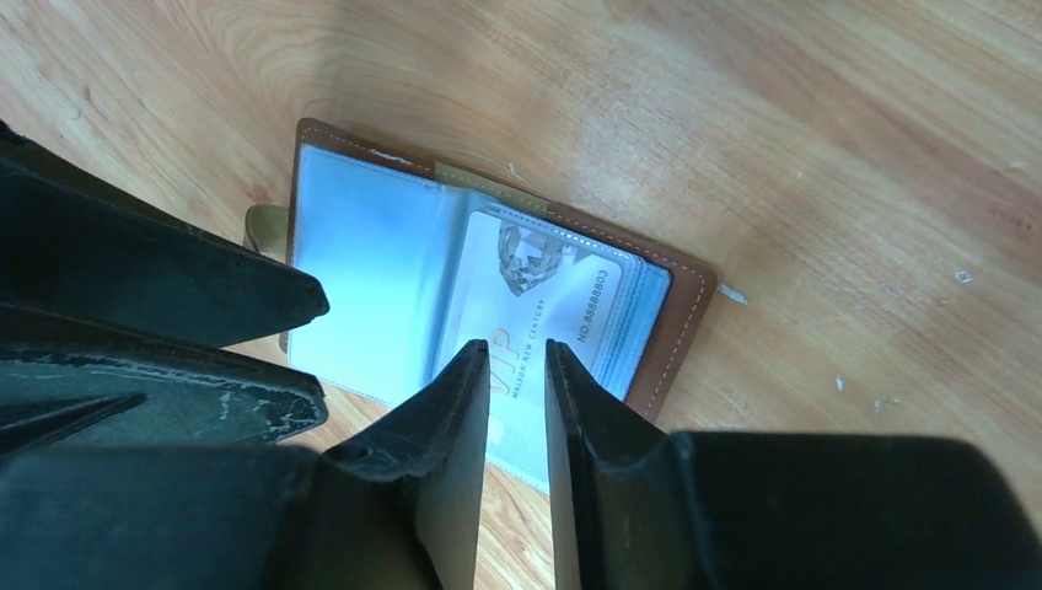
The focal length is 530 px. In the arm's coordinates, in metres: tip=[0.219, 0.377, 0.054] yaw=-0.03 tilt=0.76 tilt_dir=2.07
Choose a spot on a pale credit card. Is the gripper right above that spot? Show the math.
Pale credit card: pixel (537, 285)
Going straight down, the gripper lands at: (538, 327)
Offset right in the image ≈ 0.001 m
Offset up in the image ≈ 0.014 m
Image right, in the arm's axes = (cos(yaw), sin(yaw)) = (cos(-0.03), sin(-0.03)) = (1.000, -0.030)
Image up, in the arm's axes = (-sin(yaw), cos(yaw)) = (0.030, 1.000)
Move = offset right × image right + offset up × image up = 0.001 × (1.000, -0.030) + 0.014 × (0.030, 1.000) = (0.001, 0.014) m
Target = tip + move = (0.219, 0.377) + (0.001, 0.014) = (0.220, 0.391) m
Distance to move = √(0.001² + 0.014²) = 0.014 m
Lined up (within 0.02 m)? 0.014 < 0.02, so yes
